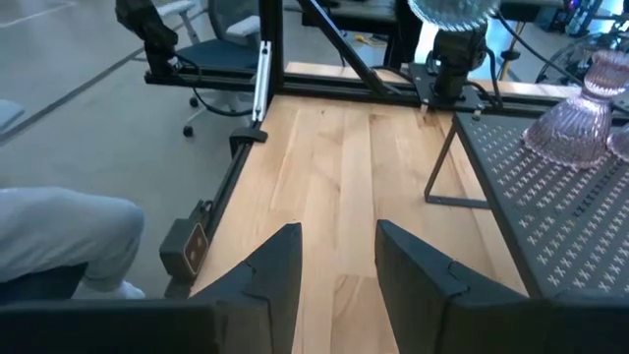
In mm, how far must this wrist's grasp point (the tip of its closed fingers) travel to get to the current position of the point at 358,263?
273

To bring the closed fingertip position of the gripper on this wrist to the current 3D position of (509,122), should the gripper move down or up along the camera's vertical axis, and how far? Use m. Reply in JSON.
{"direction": "up", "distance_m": 0.083}

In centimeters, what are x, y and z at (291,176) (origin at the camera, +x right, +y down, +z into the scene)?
(-3.1, -0.4, 48.1)

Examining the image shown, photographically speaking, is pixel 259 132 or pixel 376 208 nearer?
pixel 376 208

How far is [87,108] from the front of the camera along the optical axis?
89.30 inches

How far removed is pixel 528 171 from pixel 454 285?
0.937 ft

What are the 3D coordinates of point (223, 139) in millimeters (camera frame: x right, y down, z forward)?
(-562, -256, 2028)

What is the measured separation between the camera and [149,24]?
607 millimetres

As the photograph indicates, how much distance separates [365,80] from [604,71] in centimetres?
40.7

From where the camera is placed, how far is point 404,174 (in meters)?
0.497

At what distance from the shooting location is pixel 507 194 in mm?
266

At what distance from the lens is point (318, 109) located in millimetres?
648

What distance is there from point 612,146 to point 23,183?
226.0 cm

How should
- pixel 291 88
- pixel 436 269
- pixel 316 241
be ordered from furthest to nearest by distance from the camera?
pixel 291 88 → pixel 316 241 → pixel 436 269

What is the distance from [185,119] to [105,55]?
1.608 metres

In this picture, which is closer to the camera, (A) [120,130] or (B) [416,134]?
(B) [416,134]

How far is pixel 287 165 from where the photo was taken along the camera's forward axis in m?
0.502

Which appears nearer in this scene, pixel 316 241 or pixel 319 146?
pixel 316 241

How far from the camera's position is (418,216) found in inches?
16.83

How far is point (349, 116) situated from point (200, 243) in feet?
1.301

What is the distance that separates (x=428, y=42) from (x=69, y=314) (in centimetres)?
112.2

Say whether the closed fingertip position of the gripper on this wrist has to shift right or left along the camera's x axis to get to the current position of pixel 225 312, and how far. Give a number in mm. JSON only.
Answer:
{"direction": "left", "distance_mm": 20}

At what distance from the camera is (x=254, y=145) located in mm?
542

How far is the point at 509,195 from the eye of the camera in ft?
0.868

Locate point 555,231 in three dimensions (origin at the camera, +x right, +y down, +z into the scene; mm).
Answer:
(183, 39, 236)

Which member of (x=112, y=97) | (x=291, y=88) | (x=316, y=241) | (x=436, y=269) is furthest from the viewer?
(x=112, y=97)

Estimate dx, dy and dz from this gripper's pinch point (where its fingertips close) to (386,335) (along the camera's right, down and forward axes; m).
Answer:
(0.062, 0.132, 0.196)
